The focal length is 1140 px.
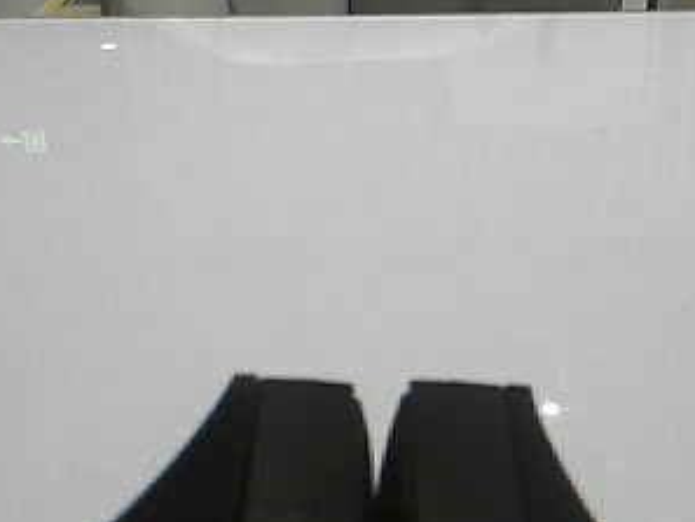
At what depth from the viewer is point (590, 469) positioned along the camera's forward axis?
39.5cm

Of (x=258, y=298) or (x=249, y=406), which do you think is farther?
(x=258, y=298)

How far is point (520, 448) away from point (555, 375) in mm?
350

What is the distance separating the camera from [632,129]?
0.658 m

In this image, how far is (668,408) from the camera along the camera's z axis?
422 mm

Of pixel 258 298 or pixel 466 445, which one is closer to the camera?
pixel 466 445

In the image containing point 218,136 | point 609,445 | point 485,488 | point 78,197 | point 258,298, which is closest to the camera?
point 485,488

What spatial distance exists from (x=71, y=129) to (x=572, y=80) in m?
0.317

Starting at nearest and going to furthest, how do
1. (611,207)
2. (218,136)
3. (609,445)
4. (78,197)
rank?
(609,445), (611,207), (78,197), (218,136)

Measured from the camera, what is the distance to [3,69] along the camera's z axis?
794 mm

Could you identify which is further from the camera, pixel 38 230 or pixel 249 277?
pixel 38 230

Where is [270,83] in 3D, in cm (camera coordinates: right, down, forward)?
(-5.1, -11.8, 75.4)

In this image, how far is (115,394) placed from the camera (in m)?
0.447

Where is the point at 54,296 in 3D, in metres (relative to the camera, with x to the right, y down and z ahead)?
(-0.130, 0.015, 0.517)

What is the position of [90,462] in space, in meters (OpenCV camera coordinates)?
(-0.090, 0.070, 0.410)

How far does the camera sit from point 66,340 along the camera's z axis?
1.584 ft

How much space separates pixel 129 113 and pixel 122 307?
23.9 cm

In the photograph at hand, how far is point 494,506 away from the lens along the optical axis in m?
0.094

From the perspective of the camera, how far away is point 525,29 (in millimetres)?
833

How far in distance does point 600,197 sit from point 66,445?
29.8 centimetres

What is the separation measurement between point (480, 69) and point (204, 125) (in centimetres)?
19.4

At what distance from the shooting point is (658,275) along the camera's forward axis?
0.508 meters

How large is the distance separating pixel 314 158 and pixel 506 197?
0.387 ft
